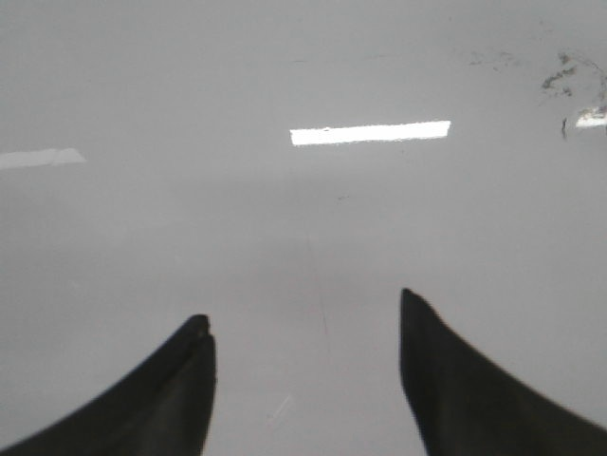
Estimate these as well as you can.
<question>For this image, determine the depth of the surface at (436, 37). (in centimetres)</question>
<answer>32.9 cm.</answer>
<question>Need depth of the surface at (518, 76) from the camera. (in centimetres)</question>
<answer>32.6 cm.</answer>
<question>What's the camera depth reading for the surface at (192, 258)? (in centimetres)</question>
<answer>35.5 cm.</answer>
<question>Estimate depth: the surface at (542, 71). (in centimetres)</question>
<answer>32.4 cm.</answer>
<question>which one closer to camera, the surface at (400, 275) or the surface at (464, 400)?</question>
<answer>The surface at (464, 400).</answer>
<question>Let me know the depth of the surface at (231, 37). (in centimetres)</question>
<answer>34.3 cm.</answer>
